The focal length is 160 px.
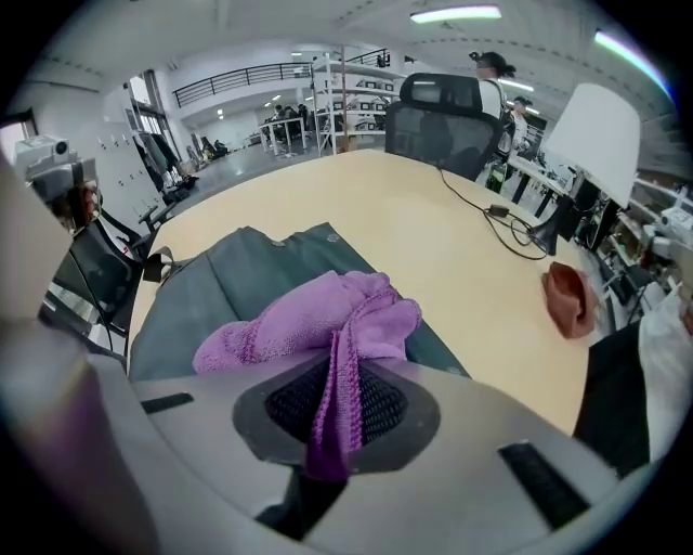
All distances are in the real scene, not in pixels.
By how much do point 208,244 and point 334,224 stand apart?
26.6 centimetres

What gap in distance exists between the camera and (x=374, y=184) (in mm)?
404

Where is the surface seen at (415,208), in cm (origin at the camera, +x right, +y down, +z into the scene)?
(15.4, -13.5, 31.8)

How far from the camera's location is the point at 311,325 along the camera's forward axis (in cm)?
10.6

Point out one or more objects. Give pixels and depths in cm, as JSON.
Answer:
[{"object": "backpack", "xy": [227, 293], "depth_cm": 13.6}, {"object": "cloth", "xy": [309, 325], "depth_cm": 10.5}]

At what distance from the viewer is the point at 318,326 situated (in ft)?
0.347

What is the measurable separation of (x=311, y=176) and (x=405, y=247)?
0.412m

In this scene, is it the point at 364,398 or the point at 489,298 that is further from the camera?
the point at 489,298

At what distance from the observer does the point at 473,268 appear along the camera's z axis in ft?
0.686

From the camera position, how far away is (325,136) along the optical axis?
100.72 inches

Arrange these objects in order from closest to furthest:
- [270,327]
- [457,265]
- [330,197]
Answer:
[270,327] → [457,265] → [330,197]

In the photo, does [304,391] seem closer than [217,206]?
Yes

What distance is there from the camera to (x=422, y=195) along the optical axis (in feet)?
1.181

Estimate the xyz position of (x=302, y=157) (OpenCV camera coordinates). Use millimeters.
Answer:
(-803, -2297, 2838)

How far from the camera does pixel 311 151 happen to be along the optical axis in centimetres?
305.1

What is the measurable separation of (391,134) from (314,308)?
2.957ft

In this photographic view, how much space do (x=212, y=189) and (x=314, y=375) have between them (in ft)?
12.030

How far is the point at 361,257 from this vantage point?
220mm
